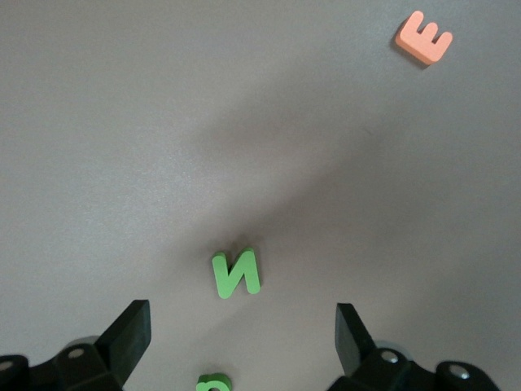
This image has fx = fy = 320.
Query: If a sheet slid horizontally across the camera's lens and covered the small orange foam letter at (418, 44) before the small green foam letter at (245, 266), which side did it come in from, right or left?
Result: right
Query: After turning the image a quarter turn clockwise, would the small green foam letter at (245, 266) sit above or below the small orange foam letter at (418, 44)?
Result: above
